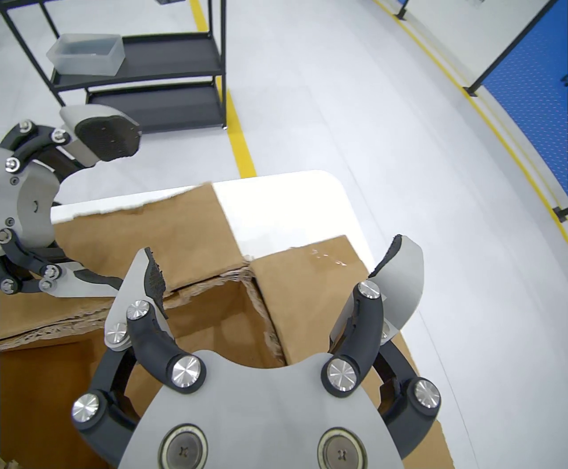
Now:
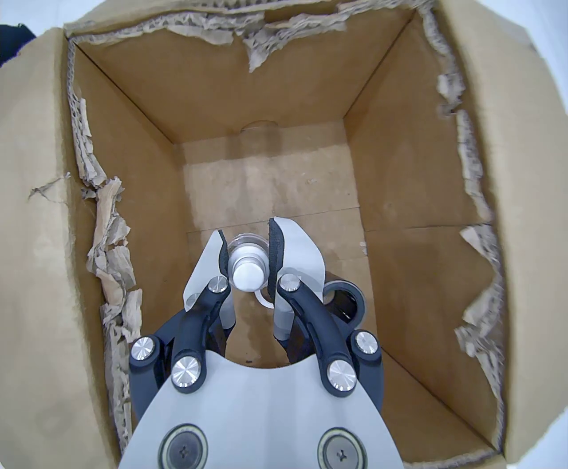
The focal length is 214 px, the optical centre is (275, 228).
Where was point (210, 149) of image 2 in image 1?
hidden
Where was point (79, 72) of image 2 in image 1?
out of view
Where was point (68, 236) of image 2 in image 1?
out of view
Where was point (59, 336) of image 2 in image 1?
out of view
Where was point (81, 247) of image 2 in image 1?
out of view
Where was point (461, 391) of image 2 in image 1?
out of view
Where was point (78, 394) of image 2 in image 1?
out of view
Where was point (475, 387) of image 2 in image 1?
out of view
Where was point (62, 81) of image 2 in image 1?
out of view
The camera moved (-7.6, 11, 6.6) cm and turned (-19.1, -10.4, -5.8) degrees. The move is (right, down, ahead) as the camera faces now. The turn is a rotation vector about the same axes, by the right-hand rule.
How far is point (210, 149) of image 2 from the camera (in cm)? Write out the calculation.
Match in image 1: hidden, so can't triangulate
Estimated depth ≈ 26.4 cm
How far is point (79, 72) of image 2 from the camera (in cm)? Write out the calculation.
Match in image 1: out of view, so can't triangulate
Estimated depth ≈ 11.8 cm
